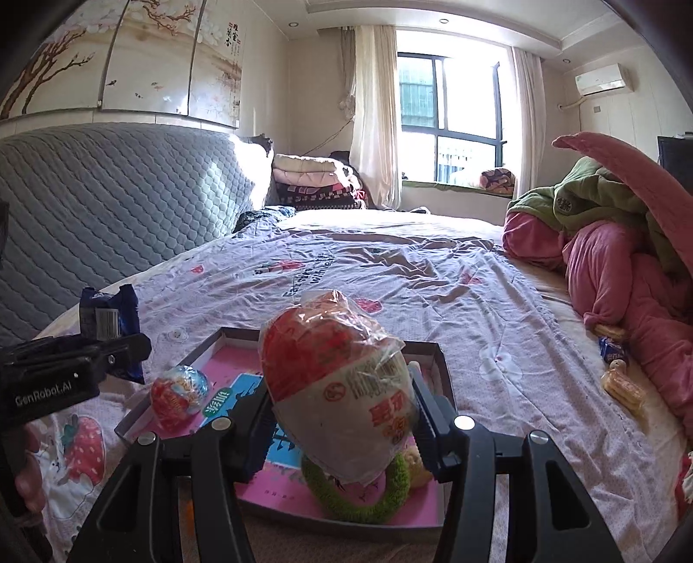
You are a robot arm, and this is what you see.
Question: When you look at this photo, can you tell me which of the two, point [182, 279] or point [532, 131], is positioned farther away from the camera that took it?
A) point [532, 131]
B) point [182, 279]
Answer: A) point [532, 131]

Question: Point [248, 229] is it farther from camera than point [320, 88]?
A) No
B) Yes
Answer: A) No

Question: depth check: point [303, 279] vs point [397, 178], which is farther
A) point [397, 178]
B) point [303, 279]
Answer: A) point [397, 178]

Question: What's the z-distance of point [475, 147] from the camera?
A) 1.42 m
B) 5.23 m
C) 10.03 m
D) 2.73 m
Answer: D) 2.73 m

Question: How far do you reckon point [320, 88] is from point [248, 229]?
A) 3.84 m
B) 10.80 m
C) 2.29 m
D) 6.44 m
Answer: C) 2.29 m

